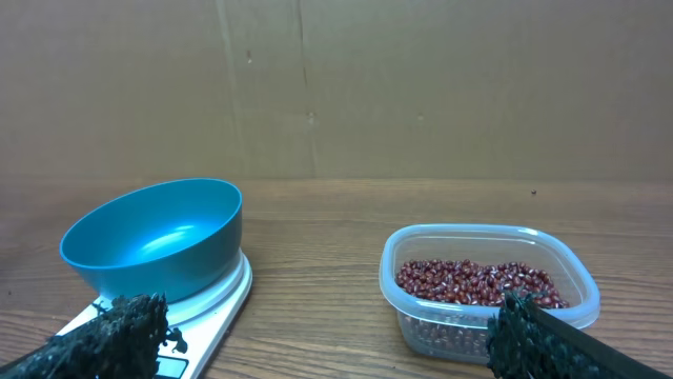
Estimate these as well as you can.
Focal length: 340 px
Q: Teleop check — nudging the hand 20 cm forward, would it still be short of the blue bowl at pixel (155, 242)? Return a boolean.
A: True
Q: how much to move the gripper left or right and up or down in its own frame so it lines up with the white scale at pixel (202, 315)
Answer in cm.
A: left by 12.3 and down by 16.8
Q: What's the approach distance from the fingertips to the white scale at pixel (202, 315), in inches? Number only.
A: 6.5
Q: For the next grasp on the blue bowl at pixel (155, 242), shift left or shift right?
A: left
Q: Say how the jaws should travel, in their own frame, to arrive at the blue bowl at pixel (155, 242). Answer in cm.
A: left by 21.1, down by 15.2 and forward by 26.2
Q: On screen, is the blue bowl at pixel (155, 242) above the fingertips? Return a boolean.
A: True
